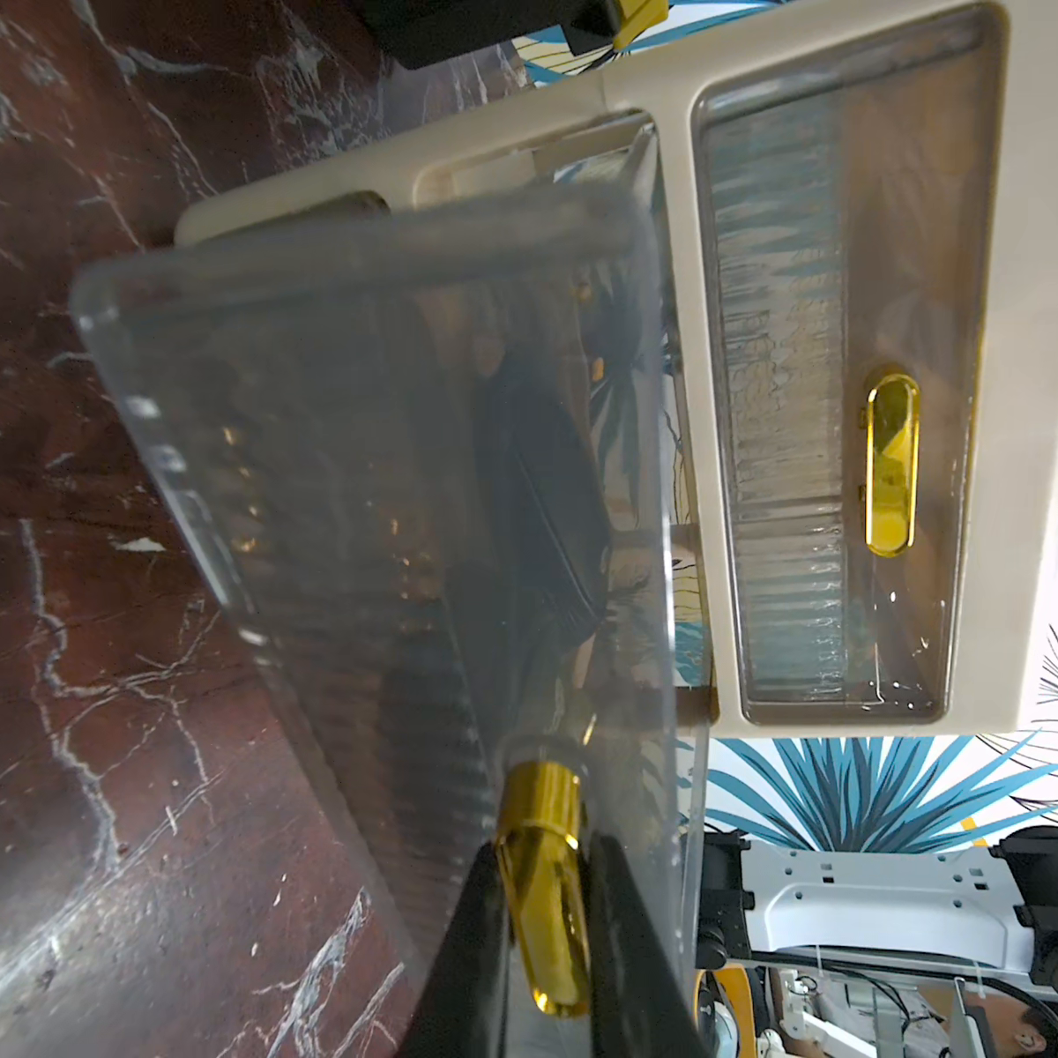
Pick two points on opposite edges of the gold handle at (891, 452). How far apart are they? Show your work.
Actual span: about 5.5 cm
Endpoints: (891, 373), (891, 556)
Apparent span = 556 - 373 = 183 px
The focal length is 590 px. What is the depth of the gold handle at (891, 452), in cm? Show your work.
Depth = focal length * actual span / apparent span = 590 * 5.5 / 183 = 17.7 cm
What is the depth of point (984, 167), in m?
0.141
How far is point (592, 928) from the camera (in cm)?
7.8
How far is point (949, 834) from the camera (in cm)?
74.2
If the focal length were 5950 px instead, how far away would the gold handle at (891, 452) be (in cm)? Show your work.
Depth = focal length * actual span / apparent span = 5950 * 5.5 / 183 = 178.8 cm
